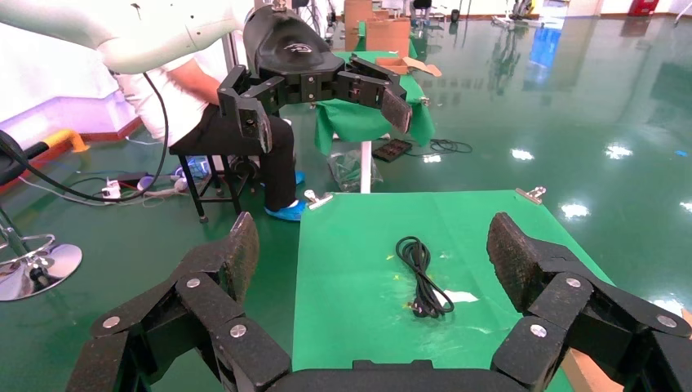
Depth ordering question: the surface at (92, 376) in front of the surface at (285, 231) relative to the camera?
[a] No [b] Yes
b

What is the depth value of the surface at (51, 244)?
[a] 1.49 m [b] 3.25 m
a

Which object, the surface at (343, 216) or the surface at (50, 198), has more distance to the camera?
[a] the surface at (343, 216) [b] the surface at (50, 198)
b

